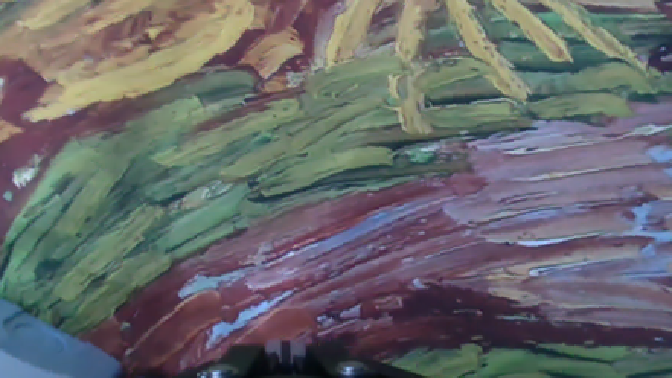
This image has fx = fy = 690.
[request] If you stretched a string from pixel (x=337, y=90) straight to pixel (x=663, y=95), how long would it be?
[1] 5.4 inches
[2] 8.3 inches
[reply] 1
[request] If you stretched a string from pixel (x=636, y=197) straight to pixel (x=105, y=112), how long would it be?
[1] 8.9 inches
[2] 16.5 inches
[reply] 1
[request] If you stretched a string from pixel (x=255, y=319) straight to pixel (x=150, y=95), how long would it be?
[1] 4.1 inches
[2] 2.8 inches
[reply] 1
[request] At what distance from the camera does pixel (x=663, y=95) appear?
[1] 7.8 inches
[2] 11.7 inches
[reply] 2
[request] If I'm looking through this camera, how far away is pixel (x=438, y=101)?
[1] 25.3 inches
[2] 11.5 inches
[reply] 2
[request] What's the range from the camera to pixel (x=255, y=319)?
[1] 16.7 inches
[2] 11.5 inches
[reply] 2
[request] From this vantage point, how far off is pixel (x=105, y=112)?
[1] 41.7 inches
[2] 11.2 inches
[3] 21.6 inches
[4] 80.7 inches
[reply] 2
